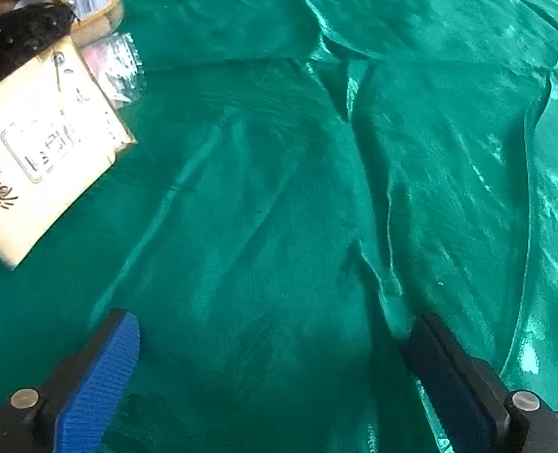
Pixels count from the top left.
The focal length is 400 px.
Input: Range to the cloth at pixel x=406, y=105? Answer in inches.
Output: 6.9 in
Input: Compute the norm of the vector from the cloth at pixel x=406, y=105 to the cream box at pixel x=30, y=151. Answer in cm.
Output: 15.8 cm
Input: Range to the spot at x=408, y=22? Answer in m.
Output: 0.231 m
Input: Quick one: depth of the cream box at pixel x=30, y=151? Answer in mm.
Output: 112 mm
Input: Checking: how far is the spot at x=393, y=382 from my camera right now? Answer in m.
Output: 0.103 m
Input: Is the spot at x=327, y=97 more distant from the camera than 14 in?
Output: no
